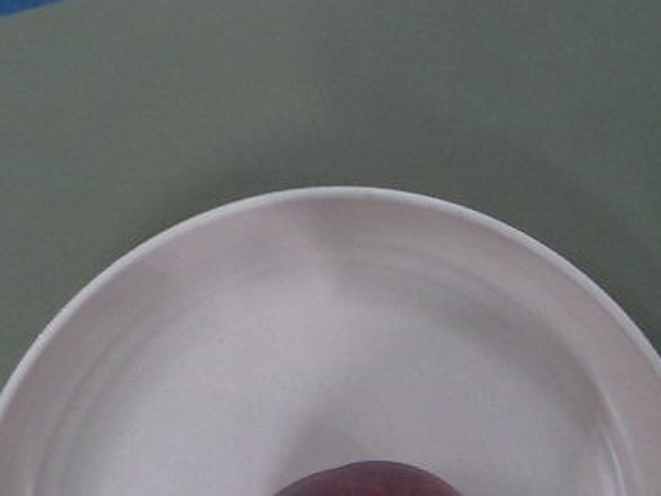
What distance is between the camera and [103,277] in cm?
21.8

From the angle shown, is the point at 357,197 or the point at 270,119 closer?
the point at 357,197

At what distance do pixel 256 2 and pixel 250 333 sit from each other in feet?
0.331

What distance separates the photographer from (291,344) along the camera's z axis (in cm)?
24.0

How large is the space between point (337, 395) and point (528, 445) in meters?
0.056

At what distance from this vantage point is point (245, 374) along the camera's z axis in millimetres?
239

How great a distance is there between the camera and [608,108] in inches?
10.07

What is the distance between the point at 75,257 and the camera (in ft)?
0.796

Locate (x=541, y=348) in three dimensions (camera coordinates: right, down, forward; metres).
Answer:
(0.059, 0.028, 0.239)

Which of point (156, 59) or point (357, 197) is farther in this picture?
point (156, 59)

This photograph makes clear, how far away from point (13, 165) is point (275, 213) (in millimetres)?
84

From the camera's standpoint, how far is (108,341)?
228mm

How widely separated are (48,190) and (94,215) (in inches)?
0.63

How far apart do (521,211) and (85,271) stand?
13.2cm

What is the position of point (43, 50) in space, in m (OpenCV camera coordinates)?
(-0.088, -0.060, 0.243)

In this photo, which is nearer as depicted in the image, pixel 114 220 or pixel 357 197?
pixel 357 197

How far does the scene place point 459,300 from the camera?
9.42 inches

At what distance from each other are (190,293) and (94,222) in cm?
3.8

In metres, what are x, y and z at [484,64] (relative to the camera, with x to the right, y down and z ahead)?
(0.047, -0.056, 0.253)

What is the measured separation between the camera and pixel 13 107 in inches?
9.53

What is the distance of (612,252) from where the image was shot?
25.4 centimetres
